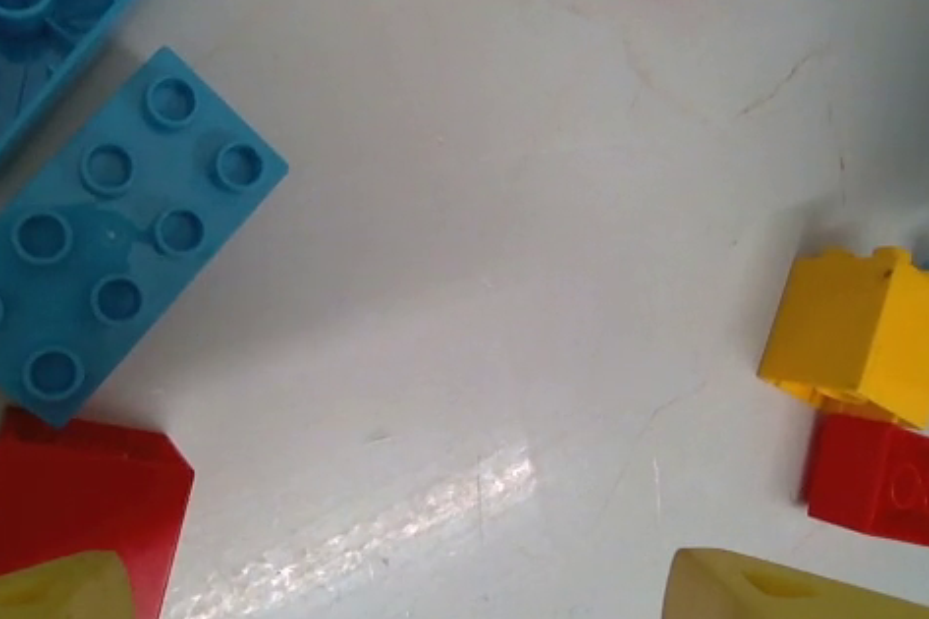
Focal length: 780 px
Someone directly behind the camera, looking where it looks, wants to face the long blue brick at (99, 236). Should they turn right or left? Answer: Left.
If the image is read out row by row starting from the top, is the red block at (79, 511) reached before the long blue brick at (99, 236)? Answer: No.
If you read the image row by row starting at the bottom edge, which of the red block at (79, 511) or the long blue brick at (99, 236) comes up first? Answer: The red block.
